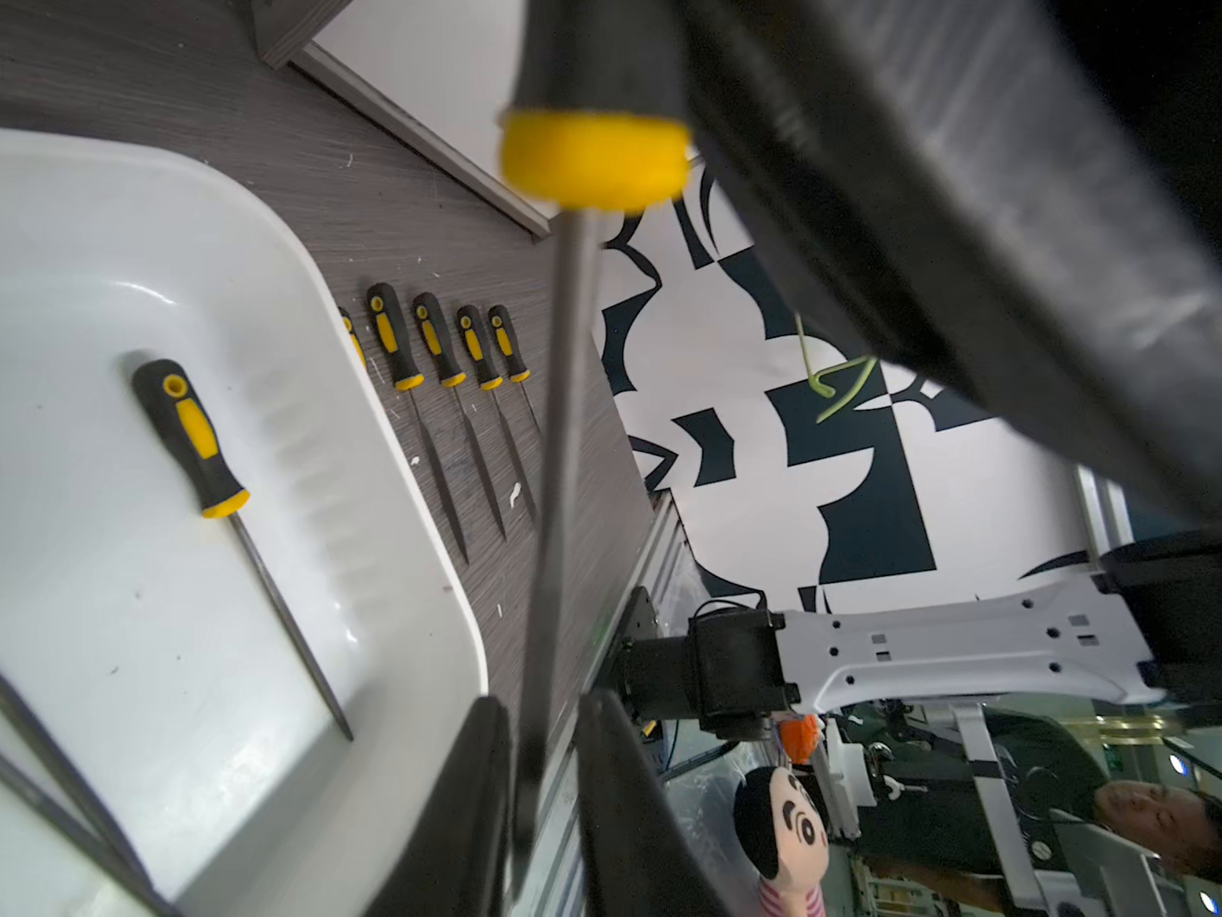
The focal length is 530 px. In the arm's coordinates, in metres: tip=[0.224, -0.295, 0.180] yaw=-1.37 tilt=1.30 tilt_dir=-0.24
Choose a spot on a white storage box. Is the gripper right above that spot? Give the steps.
White storage box: pixel (12, 286)
Spot straight below the gripper: (111, 760)
Error right in the image: about -0.083 m
Error up in the image: about 0.124 m
Image right, in the arm's axes = (cos(yaw), sin(yaw)) = (cos(-1.37), sin(-1.37)) = (0.199, -0.980)
Image up, in the arm's axes = (-sin(yaw), cos(yaw)) = (0.980, 0.199)
Move = error right * image right + error up * image up = -0.083 * (0.199, -0.980) + 0.124 * (0.980, 0.199) = (0.105, 0.106) m
New position = tip + move = (0.224, -0.295) + (0.105, 0.106) = (0.329, -0.189) m
Distance to move = sqrt(0.105^2 + 0.106^2) = 0.149 m
Lined up (within 0.02 m)? 0.149 >= 0.02, so no
